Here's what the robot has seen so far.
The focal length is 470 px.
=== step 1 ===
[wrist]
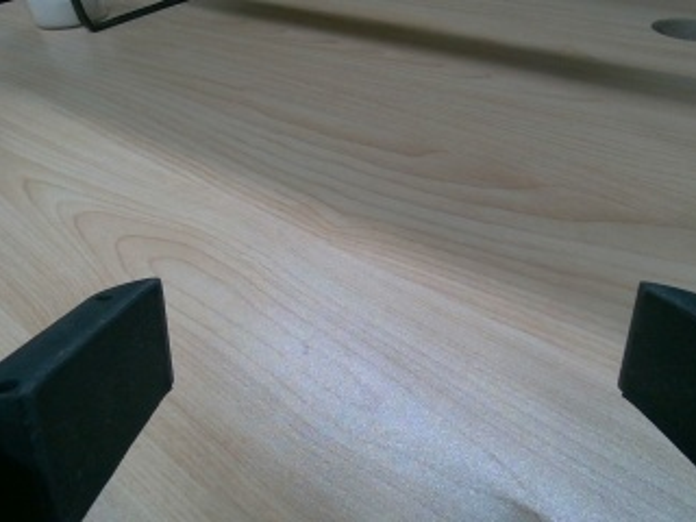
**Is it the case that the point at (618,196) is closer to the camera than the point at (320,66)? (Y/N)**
Y.

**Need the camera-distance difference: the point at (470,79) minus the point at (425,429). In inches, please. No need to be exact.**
4

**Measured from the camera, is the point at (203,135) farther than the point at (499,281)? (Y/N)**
Y.

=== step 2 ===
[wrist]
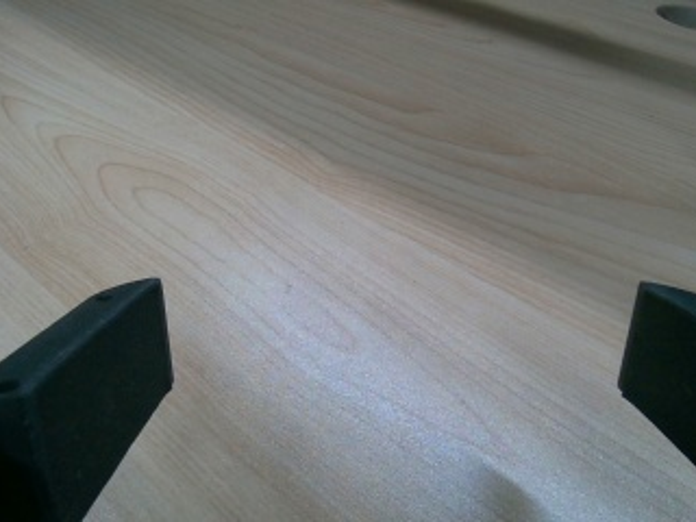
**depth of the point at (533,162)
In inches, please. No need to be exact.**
5

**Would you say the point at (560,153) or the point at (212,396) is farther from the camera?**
point at (560,153)

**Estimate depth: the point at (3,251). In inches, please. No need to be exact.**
4

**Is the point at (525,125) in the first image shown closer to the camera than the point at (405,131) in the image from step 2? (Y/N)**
N.

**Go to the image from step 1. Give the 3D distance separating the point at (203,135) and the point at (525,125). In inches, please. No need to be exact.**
4

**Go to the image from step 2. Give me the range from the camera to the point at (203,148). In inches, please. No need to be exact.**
5

